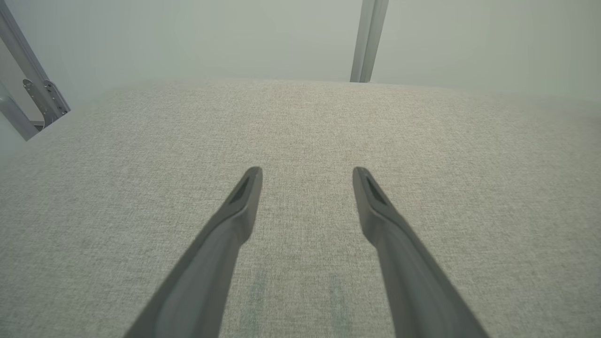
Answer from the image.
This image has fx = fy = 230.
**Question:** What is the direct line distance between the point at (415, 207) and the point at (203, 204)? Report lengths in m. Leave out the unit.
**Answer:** 0.176

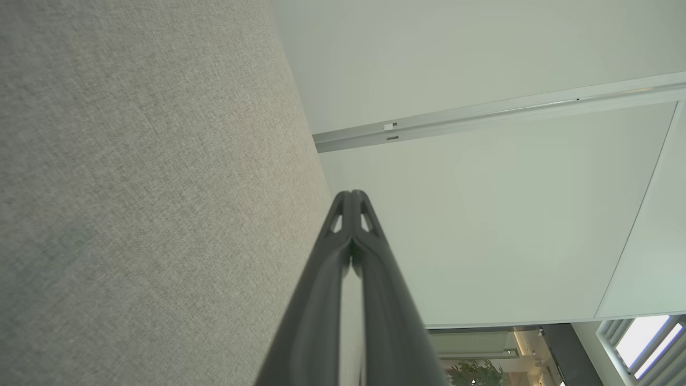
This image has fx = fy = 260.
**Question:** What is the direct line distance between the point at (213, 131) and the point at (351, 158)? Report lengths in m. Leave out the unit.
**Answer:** 0.632

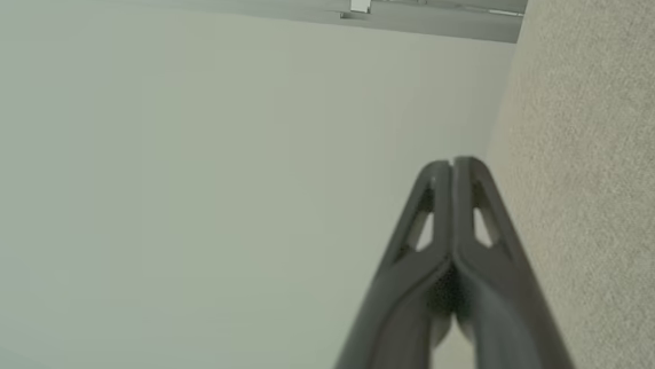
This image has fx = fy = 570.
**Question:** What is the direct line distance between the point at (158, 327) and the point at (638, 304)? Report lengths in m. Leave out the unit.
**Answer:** 0.960

